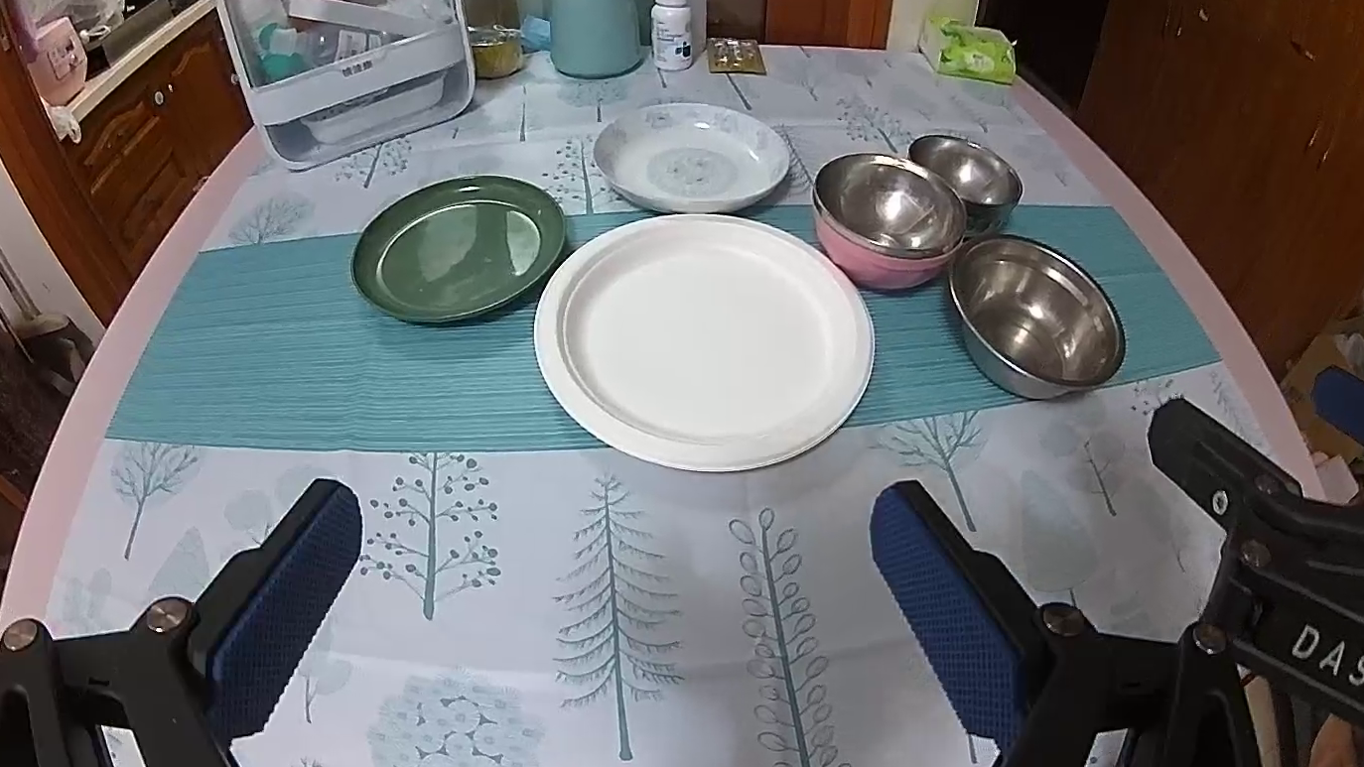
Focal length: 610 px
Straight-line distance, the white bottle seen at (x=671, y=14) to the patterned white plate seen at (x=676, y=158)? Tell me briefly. It comes to 9.2 inches.
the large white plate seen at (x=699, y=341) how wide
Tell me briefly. About 8.8 inches, judging by the image.
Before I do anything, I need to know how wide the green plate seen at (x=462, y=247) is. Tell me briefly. Somewhere near 6.9 inches.
